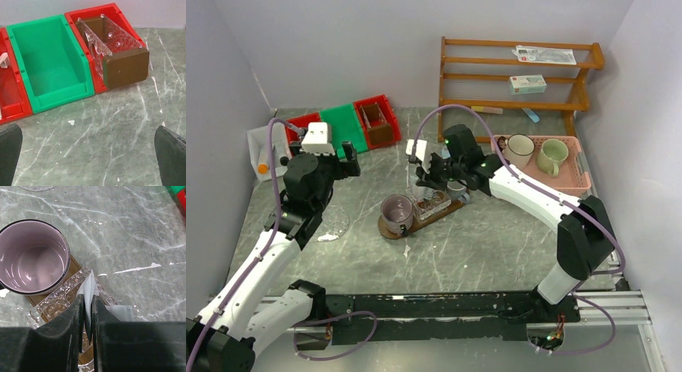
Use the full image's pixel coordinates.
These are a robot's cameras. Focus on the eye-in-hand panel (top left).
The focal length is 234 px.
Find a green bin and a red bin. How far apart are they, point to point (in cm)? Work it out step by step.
Green bin: pixel (52, 62), depth ≈ 51.3 cm
Red bin: pixel (94, 11), depth ≈ 50.0 cm
Gap across the image ≈ 14.3 cm
Depth gap = 51.3 - 50.0 = 1.3 cm
Straight-line distance = sqrt(gap across the image^2 + depth gap^2) = sqrt(14.3^2 + 1.3^2) = 14.4 cm
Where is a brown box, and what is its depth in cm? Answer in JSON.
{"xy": [122, 60], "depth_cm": 37.4}
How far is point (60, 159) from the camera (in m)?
0.406
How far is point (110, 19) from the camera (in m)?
0.521
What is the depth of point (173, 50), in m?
0.562
